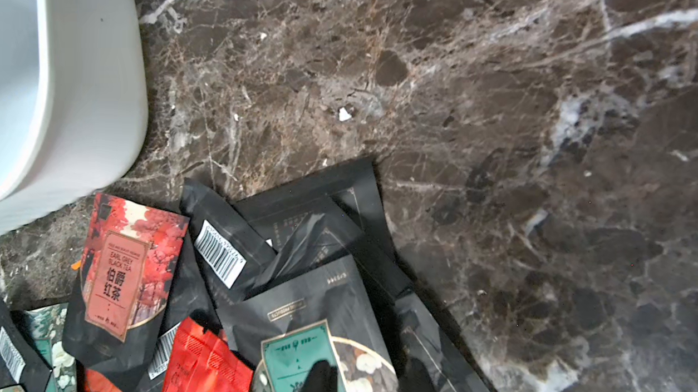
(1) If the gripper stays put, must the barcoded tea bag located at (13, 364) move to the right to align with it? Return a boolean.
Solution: True
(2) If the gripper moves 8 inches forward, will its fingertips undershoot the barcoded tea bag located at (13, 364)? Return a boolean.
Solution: False
